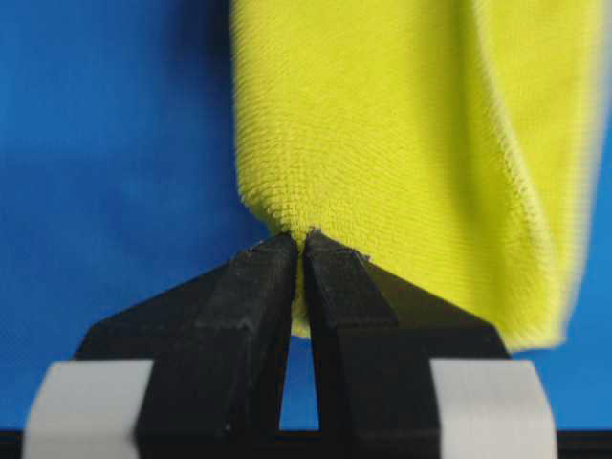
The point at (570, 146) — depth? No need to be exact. 9 inches
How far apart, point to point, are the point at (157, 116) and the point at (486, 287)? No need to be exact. 5 inches
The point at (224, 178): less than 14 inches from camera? yep
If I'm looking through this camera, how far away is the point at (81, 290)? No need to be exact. 8 inches
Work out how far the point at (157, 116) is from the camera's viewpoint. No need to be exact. 9 inches
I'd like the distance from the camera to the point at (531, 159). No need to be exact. 9 inches
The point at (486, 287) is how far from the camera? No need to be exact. 8 inches
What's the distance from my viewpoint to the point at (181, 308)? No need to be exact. 4 inches
